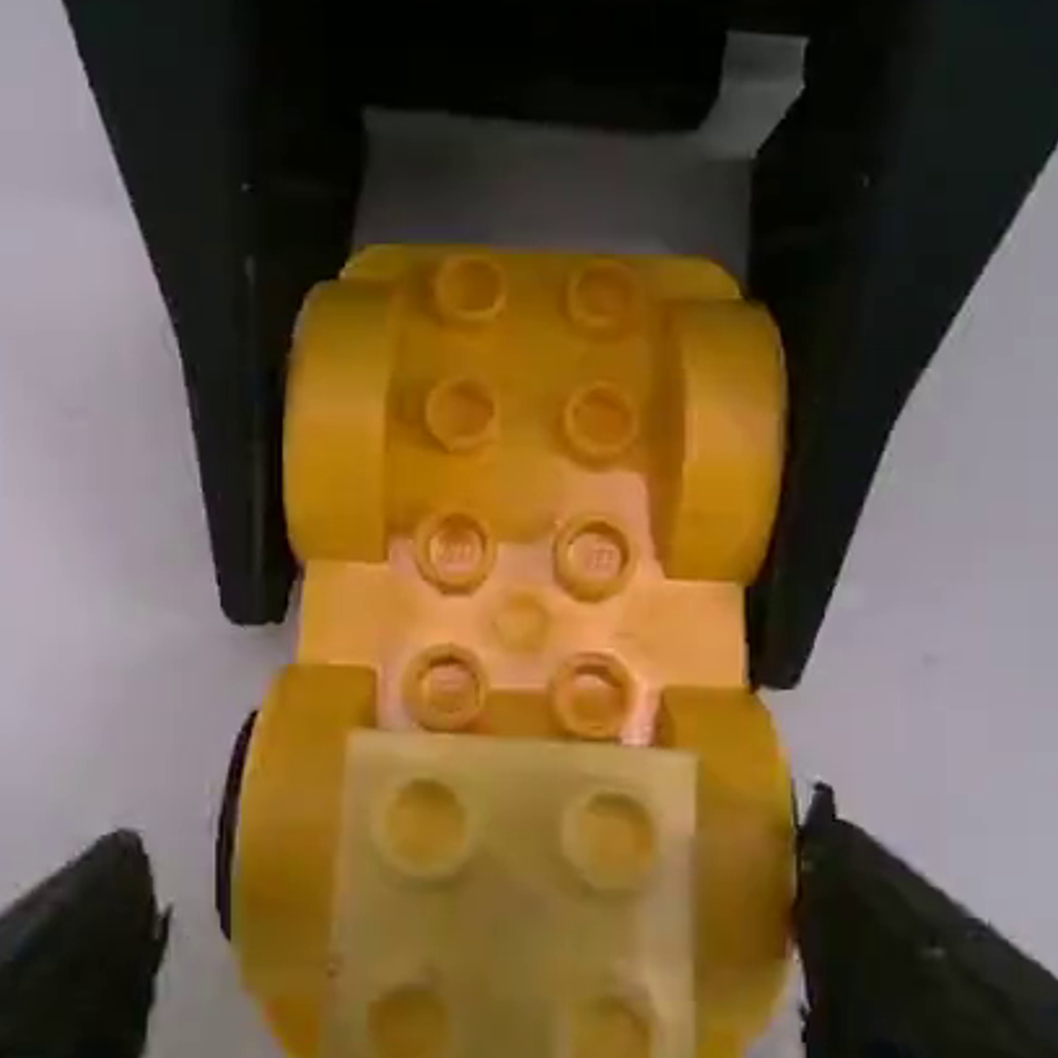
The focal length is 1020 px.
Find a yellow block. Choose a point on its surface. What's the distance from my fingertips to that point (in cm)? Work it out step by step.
Where the fingertips would meet: at (476, 880), depth ~ 9.5 cm
Yellow block: at (509, 971), depth ~ 8.5 cm
Forward = object depth - fingertip depth = 8.5 - 9.5 = -1.0 cm
Right of the fingertips ~ 0.3 cm
Down from the fingertips ~ 0.4 cm
Straight-line distance = sqrt(forward**2 + right**2 + down**2) = sqrt((-1.0)**2 + 0.3**2 + 0.4**2) = 1.1 cm
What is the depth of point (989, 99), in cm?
9.1
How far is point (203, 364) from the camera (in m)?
0.11
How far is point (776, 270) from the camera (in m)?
0.12
